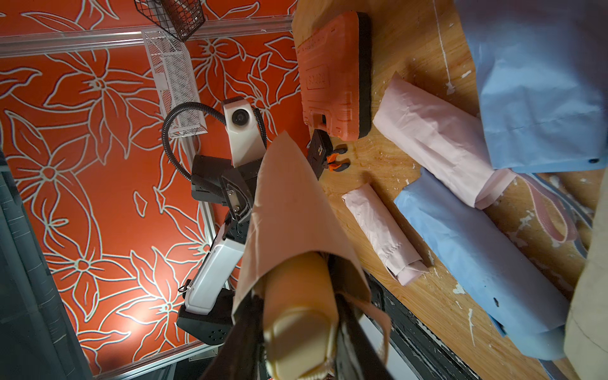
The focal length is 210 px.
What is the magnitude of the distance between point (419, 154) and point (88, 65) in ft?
3.06

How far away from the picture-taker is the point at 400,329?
1.466 ft

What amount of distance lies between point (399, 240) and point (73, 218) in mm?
948

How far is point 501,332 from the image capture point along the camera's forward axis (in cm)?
20.3

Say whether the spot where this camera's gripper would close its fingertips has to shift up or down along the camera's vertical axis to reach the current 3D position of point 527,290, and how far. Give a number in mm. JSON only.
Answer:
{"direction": "down", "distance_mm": 30}

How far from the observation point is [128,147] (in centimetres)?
69.8

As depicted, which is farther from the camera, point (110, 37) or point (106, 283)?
point (106, 283)

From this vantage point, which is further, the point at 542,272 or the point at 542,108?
the point at 542,272

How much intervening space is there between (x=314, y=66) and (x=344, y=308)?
0.47 metres

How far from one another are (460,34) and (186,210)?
31.99 inches

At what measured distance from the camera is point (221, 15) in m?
0.67

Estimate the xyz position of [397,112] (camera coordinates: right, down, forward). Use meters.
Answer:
(0.125, -0.084, 0.264)

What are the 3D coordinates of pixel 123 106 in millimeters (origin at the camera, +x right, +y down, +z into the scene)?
(-558, -236, 682)

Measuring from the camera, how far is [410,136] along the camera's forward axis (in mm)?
250

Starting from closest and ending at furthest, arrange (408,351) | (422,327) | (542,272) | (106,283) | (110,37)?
1. (542,272)
2. (422,327)
3. (408,351)
4. (110,37)
5. (106,283)

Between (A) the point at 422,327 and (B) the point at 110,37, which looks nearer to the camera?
(A) the point at 422,327

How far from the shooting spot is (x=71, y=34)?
61.0 cm

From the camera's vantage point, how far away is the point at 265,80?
77.3 cm

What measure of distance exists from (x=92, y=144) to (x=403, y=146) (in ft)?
2.91

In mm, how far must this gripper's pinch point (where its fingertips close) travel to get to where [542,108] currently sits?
190

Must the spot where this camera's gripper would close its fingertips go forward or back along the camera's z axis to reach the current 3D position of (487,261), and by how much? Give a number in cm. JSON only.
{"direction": "forward", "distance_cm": 9.7}

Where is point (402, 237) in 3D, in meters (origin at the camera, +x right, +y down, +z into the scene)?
(0.171, 0.080, 0.346)

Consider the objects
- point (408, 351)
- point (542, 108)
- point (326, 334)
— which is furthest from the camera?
point (408, 351)

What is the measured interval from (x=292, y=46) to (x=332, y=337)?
87.9cm

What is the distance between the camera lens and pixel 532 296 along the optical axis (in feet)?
0.56

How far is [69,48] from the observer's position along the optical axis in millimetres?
628

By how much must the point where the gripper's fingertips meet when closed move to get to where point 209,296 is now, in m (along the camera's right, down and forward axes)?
(-0.179, 0.160, 0.336)
